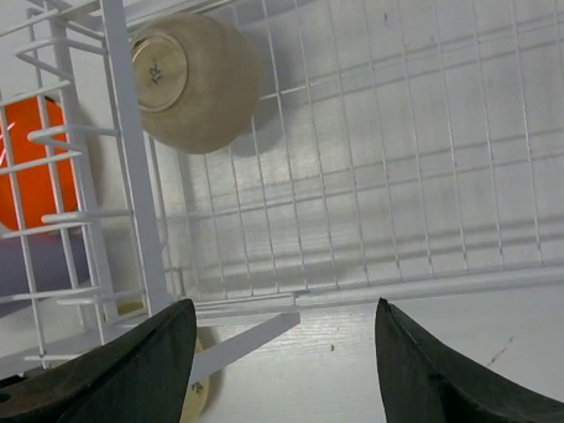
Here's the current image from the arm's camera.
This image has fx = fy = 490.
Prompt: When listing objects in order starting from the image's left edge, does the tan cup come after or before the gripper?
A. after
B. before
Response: B

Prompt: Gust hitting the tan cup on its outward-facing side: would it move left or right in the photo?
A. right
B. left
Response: A

